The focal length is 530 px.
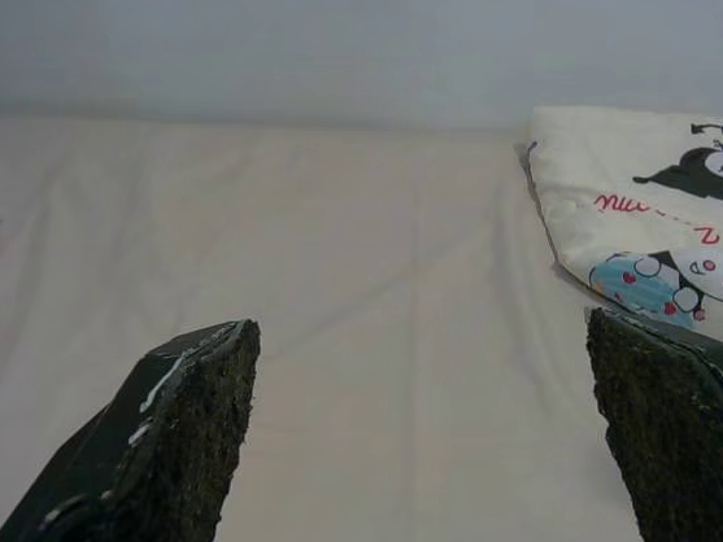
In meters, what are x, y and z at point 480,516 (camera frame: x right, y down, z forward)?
(0.096, 0.197, 0.417)

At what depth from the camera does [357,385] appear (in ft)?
1.695

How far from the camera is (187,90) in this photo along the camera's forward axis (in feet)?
2.964

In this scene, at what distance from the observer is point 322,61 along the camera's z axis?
859 millimetres

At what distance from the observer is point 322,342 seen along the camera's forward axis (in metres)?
0.557

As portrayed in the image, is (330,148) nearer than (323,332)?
No

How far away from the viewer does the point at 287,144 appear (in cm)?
86.4

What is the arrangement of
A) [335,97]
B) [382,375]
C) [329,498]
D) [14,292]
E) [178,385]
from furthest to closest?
[335,97], [14,292], [382,375], [329,498], [178,385]

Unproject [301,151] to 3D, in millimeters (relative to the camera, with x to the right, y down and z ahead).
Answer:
(-95, -191, 852)

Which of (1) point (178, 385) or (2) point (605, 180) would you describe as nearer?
(1) point (178, 385)

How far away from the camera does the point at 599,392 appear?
99 millimetres

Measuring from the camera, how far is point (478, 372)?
523 mm

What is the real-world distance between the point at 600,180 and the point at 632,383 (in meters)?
0.678

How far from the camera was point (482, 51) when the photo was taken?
835 mm

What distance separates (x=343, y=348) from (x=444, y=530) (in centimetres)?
20.7

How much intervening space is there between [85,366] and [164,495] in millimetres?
547

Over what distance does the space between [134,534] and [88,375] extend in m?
0.541

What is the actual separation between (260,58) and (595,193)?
1.828ft

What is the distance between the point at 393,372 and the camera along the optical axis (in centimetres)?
52.8

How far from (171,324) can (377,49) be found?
21.25 inches

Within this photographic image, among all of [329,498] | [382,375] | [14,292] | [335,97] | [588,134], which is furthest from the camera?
[335,97]

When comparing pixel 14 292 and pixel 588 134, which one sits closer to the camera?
pixel 14 292

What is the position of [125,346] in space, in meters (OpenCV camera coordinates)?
(-0.248, 0.080, 0.559)
